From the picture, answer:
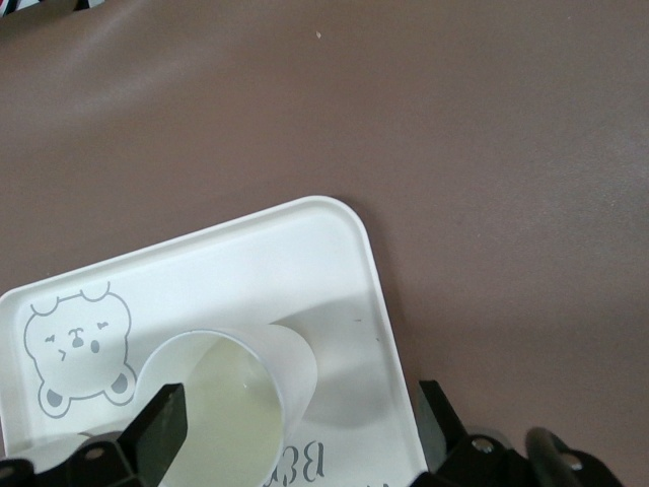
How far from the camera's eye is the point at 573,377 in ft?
0.68

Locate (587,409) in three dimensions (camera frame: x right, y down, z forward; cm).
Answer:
(13.8, 8.7, 20.6)

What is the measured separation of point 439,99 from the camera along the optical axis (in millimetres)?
233

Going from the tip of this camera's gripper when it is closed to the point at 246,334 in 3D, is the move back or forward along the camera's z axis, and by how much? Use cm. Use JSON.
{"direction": "forward", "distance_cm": 3.3}

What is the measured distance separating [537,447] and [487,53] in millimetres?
210

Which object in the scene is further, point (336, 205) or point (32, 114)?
point (32, 114)

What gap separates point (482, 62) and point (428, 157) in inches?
2.48

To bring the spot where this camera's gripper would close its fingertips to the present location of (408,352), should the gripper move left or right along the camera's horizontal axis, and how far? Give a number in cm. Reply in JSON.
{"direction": "right", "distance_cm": 5.9}

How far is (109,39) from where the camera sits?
29.6cm

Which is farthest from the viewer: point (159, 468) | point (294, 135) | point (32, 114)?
point (32, 114)

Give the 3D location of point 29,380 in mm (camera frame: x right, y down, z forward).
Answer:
(-234, 107, 306)

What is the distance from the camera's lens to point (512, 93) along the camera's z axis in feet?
0.73

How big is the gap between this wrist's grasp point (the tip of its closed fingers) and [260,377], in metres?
0.09

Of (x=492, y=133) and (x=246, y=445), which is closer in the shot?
(x=246, y=445)

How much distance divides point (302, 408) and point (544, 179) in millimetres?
183

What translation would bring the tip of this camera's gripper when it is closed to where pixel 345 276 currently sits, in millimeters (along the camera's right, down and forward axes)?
(22, -41, 76)

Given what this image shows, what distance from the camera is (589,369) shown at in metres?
0.21

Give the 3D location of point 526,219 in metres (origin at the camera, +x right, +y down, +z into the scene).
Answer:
(0.112, -0.014, 0.218)

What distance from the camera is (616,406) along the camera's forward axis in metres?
0.20

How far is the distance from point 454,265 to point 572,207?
0.07m

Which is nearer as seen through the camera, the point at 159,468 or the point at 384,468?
the point at 159,468

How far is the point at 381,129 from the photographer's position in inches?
9.52

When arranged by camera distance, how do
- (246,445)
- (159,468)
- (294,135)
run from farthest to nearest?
(294,135) > (246,445) > (159,468)

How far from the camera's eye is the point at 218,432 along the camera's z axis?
205 millimetres

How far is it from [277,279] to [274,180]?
2.57 inches

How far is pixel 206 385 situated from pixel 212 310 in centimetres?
5.6

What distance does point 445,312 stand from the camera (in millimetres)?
228
